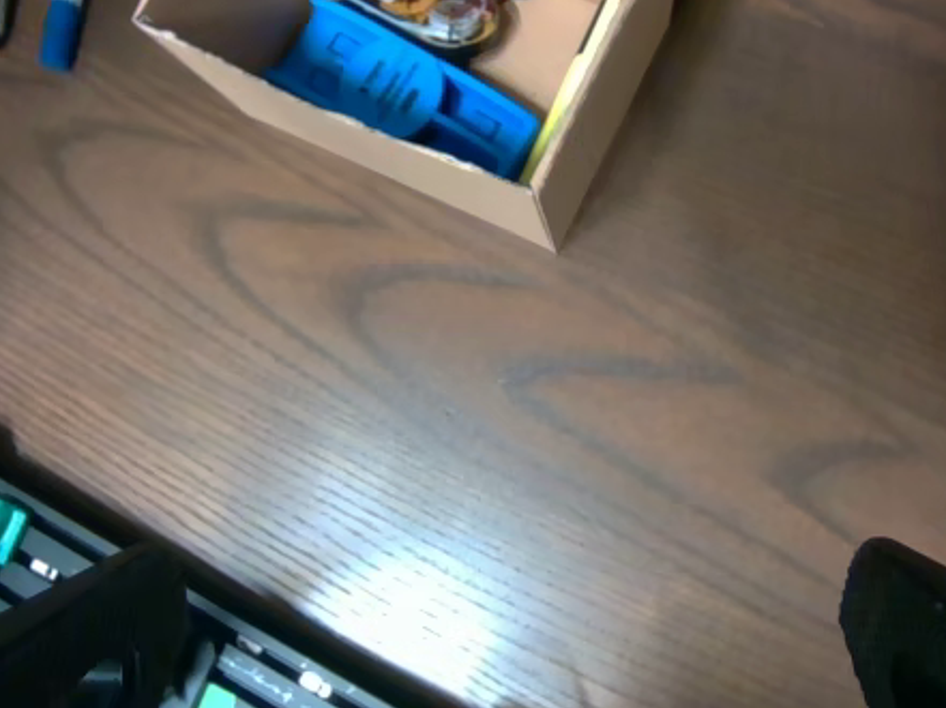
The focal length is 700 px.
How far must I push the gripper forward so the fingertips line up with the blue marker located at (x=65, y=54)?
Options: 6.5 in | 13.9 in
13.9 in
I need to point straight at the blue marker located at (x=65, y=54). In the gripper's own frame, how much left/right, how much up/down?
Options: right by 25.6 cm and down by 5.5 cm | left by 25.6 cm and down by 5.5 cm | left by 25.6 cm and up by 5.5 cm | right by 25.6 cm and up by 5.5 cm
left by 25.6 cm and up by 5.5 cm
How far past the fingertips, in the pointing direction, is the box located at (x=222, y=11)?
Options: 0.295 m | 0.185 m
0.295 m
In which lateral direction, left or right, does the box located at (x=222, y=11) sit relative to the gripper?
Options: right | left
left
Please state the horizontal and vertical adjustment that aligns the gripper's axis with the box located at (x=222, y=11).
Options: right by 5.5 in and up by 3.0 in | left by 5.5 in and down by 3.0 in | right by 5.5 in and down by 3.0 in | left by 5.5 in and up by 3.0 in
left by 5.5 in and up by 3.0 in
